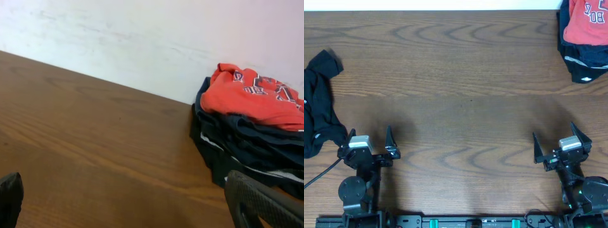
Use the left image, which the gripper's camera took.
1. From the fingertips, how far forward (along the gripper axis) is the coral-red T-shirt seen at (x=258, y=98)? Answer in cm.
28.4 cm
2. Where is the coral-red T-shirt seen at (x=258, y=98) left-right relative to the gripper fingers, and how far? Answer in cm.
24.9 cm to the right
